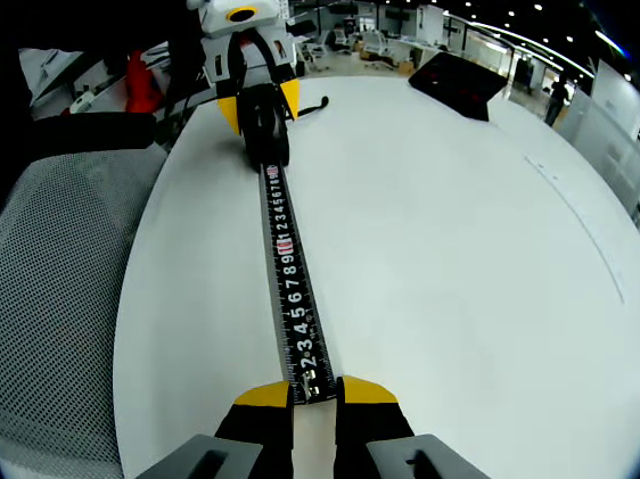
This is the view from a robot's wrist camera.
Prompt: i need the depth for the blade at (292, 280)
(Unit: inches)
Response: 6.1in.

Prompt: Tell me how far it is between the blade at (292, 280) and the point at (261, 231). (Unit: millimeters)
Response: 58mm.

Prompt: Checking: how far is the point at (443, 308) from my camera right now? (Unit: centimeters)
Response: 14.4cm.

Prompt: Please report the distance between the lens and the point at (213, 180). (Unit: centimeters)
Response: 24.6cm.

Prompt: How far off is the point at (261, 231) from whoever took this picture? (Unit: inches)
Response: 7.6in.

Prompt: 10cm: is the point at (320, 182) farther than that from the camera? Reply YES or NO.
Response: YES.

